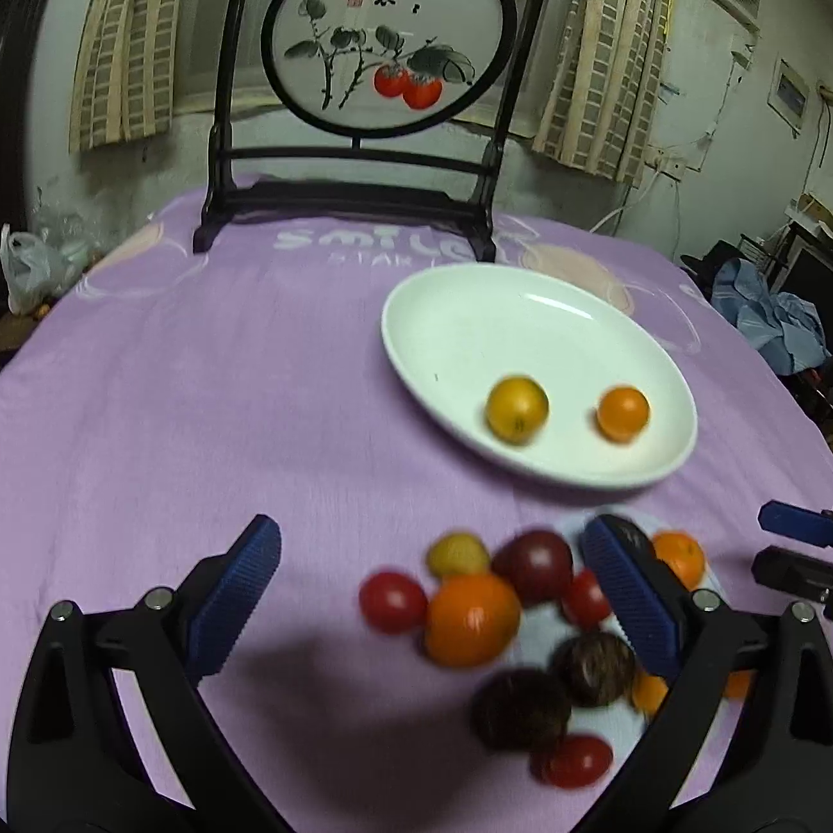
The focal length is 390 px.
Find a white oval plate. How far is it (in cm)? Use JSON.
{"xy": [461, 328], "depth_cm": 31.9}
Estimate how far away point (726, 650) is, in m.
0.05
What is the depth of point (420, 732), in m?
0.12
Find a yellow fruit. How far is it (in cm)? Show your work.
Position in the image: (518, 403)
Endpoints: (492, 389), (539, 428)
Span in pixels = sqrt((539 - 492)**2 + (428 - 389)**2) = 61 px
Physical span ~ 3.5 cm
Depth = focal length * physical span / span in pixels = 390 * 3.5 / 61 = 22.4 cm
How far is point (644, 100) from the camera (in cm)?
68.1
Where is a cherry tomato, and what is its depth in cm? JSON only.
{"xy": [393, 603], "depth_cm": 14.3}
